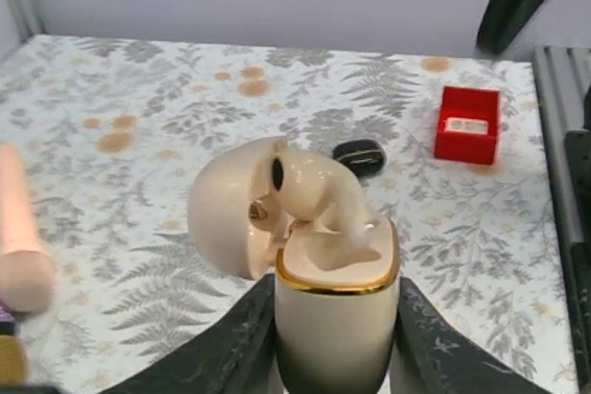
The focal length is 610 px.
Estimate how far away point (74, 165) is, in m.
0.65
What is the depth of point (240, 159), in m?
0.11
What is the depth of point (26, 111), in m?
0.73
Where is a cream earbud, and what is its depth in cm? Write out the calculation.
Position in the image: (318, 189)
Opposite edges: (271, 167), (374, 219)
Apparent size = sqrt((374 - 271)^2 + (219 - 167)^2) = 115 px
Physical size: about 2.2 cm
Depth = focal length * physical size / apparent size = 610 * 2.2 / 115 = 11.7 cm
